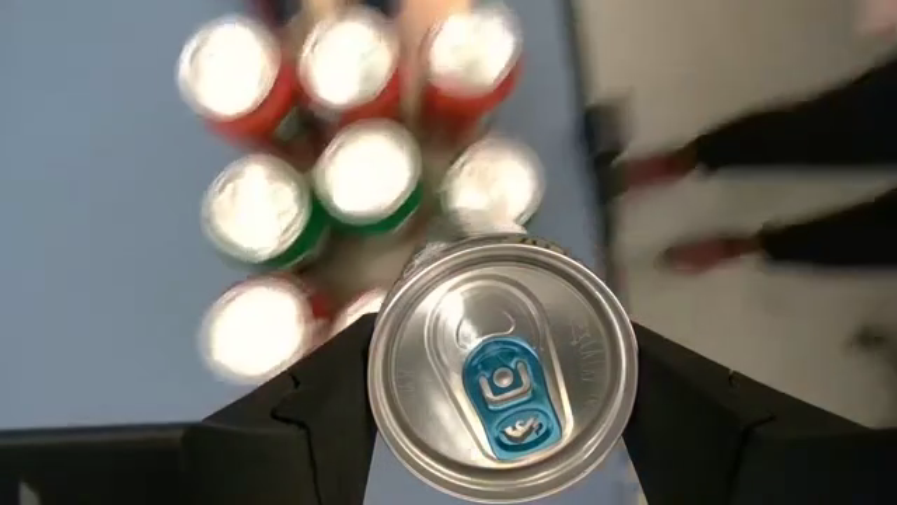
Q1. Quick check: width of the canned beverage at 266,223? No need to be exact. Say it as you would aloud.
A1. Sixty-three millimetres

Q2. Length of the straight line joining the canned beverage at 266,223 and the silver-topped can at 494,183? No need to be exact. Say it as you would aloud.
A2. One hundred thirty-five millimetres

